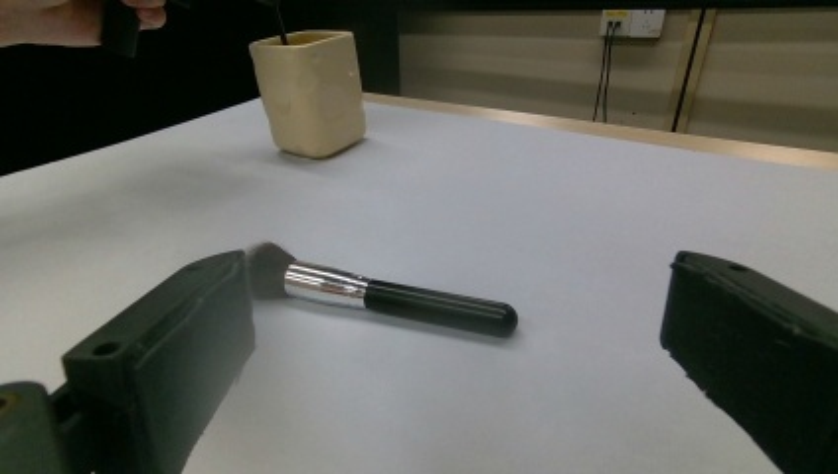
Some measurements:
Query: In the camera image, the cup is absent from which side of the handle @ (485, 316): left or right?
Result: right
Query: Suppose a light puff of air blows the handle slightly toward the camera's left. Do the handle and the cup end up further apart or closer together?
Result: closer together
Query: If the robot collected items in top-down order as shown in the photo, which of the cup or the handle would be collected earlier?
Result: the cup
